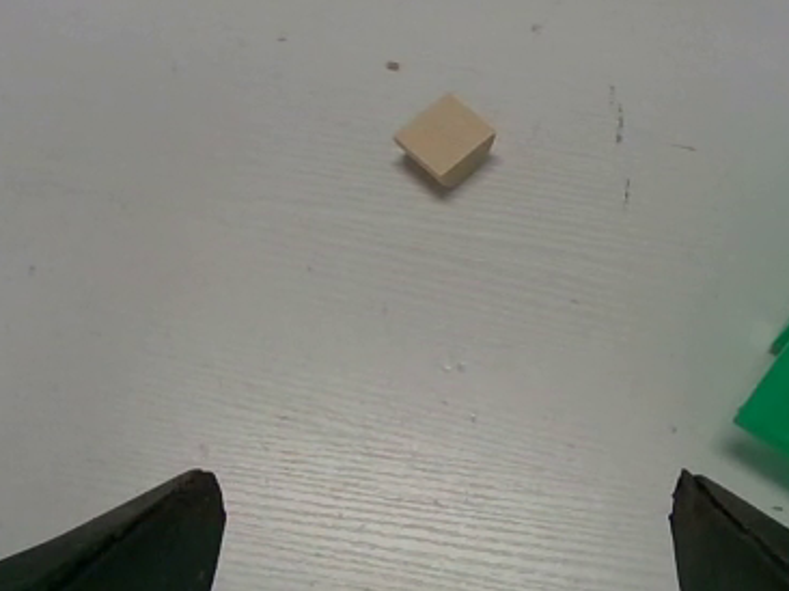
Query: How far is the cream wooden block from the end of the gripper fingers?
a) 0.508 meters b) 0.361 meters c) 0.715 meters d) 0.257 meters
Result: d
